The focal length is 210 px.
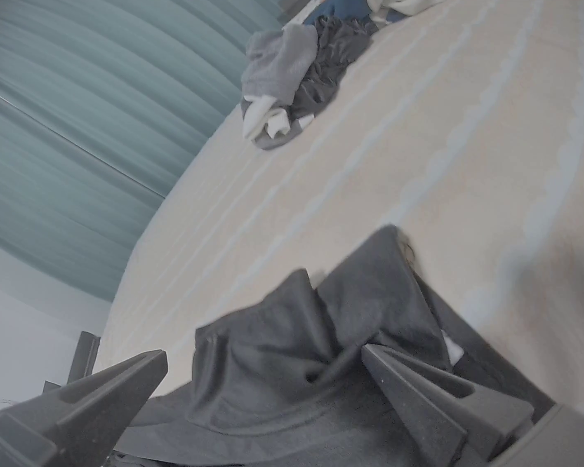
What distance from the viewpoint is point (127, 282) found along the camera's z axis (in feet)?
2.663

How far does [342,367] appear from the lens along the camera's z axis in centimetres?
9.9

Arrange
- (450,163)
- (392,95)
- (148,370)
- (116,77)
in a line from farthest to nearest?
1. (116,77)
2. (392,95)
3. (450,163)
4. (148,370)

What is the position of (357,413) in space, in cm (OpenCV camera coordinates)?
(3.4, 8.4, 8.1)

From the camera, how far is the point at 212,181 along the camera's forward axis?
52.3cm

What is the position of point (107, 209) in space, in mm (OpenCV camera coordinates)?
(-1508, -221, 1363)

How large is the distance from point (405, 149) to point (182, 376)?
1.072ft

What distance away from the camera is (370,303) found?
0.111 meters

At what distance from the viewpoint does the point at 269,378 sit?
118 millimetres

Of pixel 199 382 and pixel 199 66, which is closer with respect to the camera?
pixel 199 382

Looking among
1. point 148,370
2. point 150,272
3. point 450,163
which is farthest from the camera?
point 150,272

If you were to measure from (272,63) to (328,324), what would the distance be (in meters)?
0.317

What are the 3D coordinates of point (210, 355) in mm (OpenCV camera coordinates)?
(-69, 108, 161)

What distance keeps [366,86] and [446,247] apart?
242 mm

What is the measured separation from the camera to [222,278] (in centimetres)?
25.0

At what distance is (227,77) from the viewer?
1.193m

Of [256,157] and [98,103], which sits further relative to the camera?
[98,103]

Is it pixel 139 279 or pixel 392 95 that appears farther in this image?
pixel 139 279

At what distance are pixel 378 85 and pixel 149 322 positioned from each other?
0.558 metres

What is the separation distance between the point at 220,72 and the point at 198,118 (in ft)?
1.132

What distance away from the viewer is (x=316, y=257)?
0.558 ft

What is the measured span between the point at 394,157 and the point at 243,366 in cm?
20.0

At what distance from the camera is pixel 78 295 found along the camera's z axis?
5.263ft
